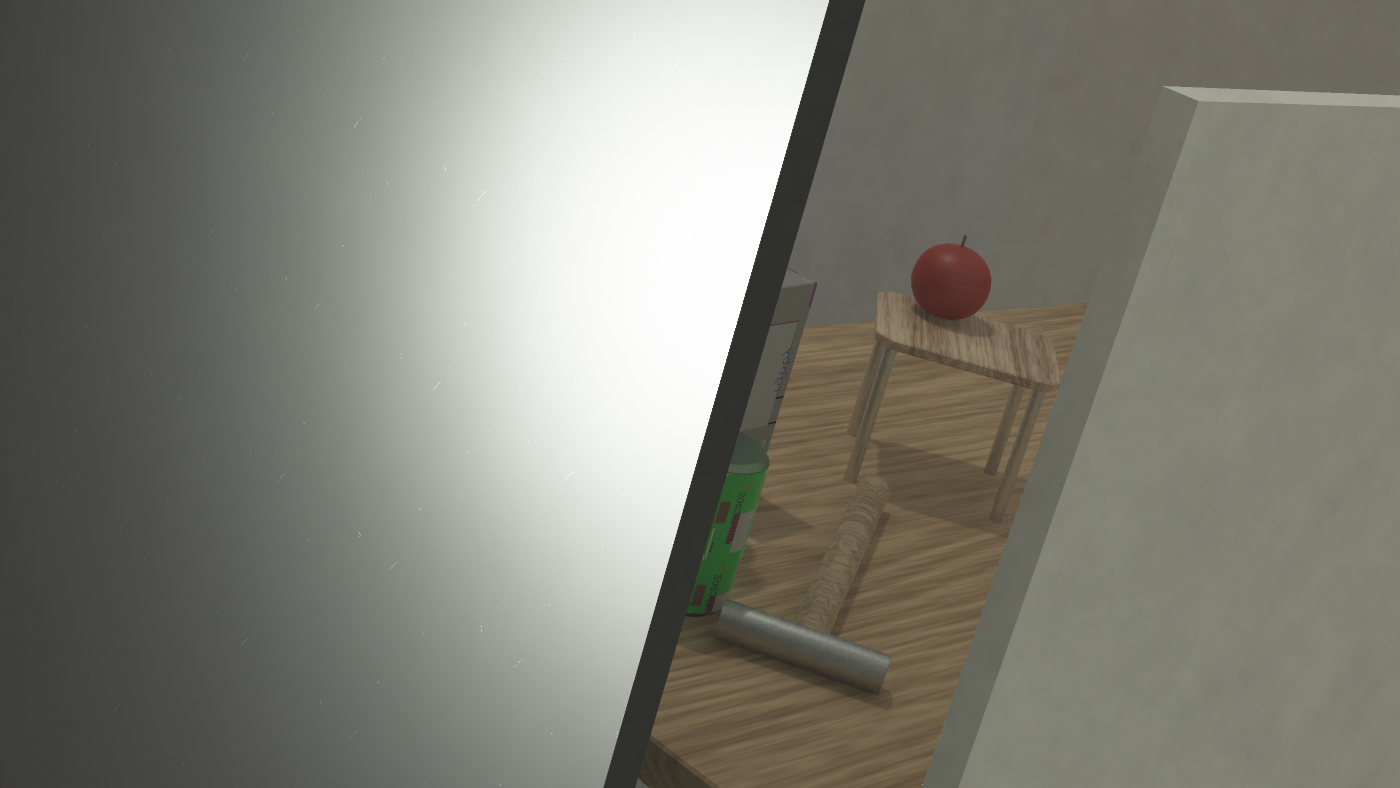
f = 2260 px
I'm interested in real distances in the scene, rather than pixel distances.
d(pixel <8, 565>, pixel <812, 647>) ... 1.6 feet
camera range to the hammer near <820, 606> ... 4.8 feet
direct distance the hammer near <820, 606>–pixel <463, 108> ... 2.0 feet
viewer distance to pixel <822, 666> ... 4.6 feet
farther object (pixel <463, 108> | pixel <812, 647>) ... pixel <812, 647>
